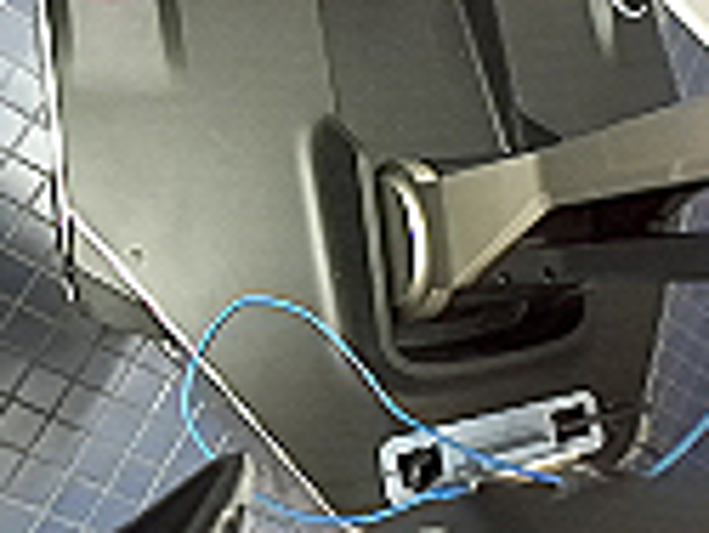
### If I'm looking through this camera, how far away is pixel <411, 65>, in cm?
52.5

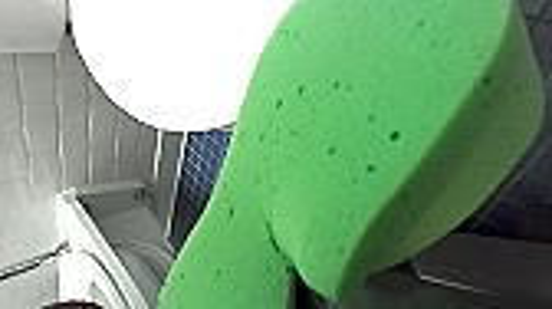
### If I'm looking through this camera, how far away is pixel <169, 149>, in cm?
110.7

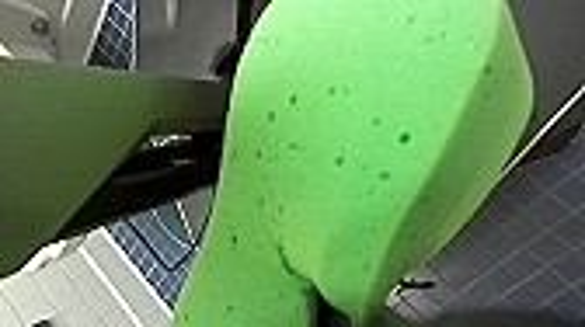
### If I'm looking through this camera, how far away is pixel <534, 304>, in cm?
57.8

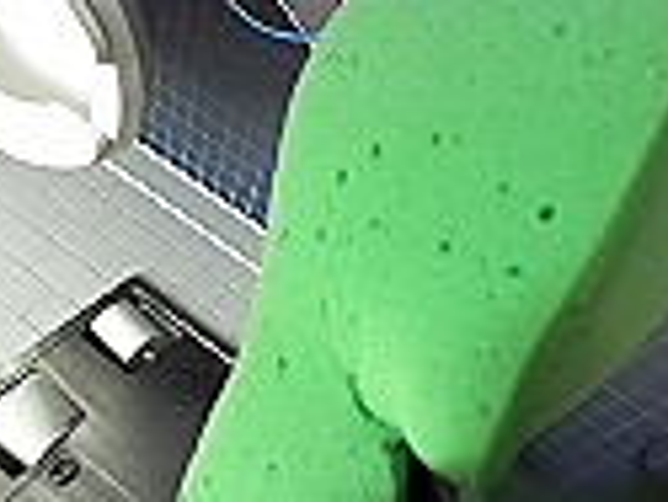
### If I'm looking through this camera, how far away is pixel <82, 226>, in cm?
105.3

